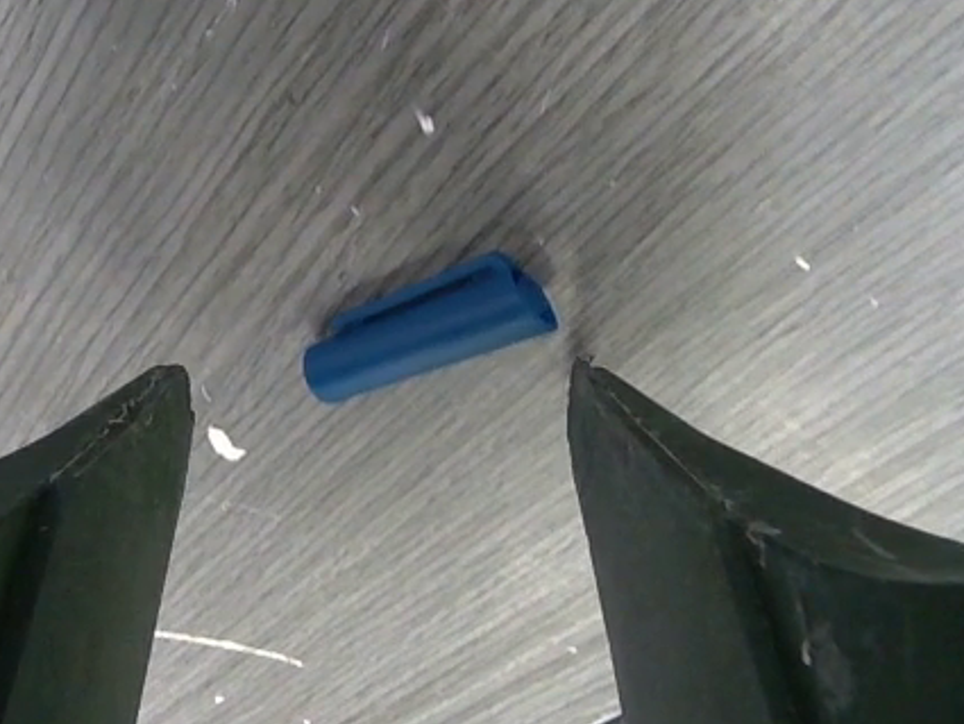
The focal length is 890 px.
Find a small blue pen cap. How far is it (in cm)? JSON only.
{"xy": [479, 305], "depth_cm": 13.9}
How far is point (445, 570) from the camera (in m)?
0.185
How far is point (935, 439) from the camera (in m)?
0.149
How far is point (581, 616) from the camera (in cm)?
18.7
